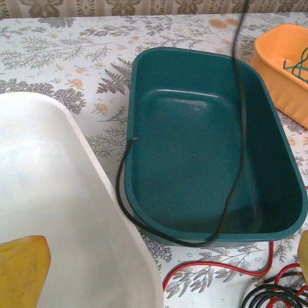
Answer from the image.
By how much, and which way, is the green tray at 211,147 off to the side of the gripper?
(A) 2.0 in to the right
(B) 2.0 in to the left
A
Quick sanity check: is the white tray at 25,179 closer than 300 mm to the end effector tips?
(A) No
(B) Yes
B
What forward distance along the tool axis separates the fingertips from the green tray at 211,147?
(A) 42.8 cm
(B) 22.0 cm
B
